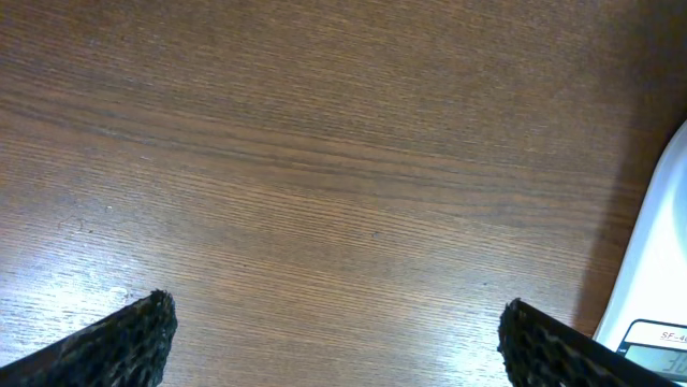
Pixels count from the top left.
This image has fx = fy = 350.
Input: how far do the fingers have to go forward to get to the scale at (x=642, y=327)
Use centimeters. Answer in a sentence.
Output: Counting only the direction the gripper points, the scale is ahead of the jaw tips by 8.5 centimeters.
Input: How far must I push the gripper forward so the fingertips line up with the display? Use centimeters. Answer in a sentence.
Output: Looking down the gripper's axis, the fingertips are behind the display by 8.1 centimeters.
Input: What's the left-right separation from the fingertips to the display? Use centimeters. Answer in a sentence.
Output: Seen from the wrist camera, the display is offset from the fingertips by 20.4 centimeters right.
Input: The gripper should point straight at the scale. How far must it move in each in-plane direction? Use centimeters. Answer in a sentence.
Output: The in-plane displacement between the gripper axis and the scale amounts to 18.4 centimeters right and 9.5 centimeters down.
